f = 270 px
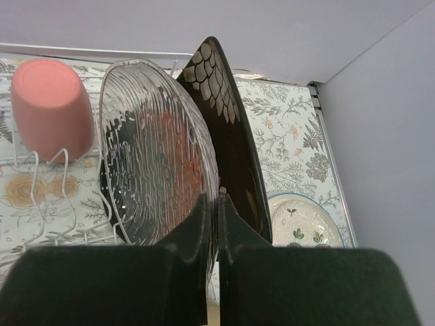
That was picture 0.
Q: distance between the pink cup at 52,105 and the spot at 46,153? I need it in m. About 0.07m.
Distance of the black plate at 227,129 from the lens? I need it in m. About 0.24m.
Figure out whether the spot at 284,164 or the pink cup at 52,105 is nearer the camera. The pink cup at 52,105.
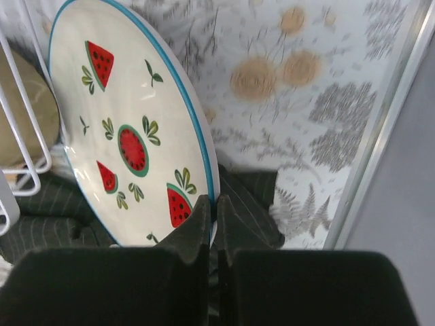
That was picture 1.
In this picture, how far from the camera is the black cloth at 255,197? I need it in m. About 0.29m.
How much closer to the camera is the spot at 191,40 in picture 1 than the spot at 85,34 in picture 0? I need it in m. 0.15m.
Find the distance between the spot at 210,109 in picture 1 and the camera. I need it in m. About 0.25m.
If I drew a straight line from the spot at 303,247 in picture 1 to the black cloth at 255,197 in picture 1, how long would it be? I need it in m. About 0.10m.
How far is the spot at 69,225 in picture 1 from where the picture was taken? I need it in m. About 0.27m.
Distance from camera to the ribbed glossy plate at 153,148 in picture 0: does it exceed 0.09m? Yes.
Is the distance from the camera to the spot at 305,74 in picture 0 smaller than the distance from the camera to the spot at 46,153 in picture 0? No.
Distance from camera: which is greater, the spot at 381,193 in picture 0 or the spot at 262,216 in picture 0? The spot at 381,193 in picture 0.
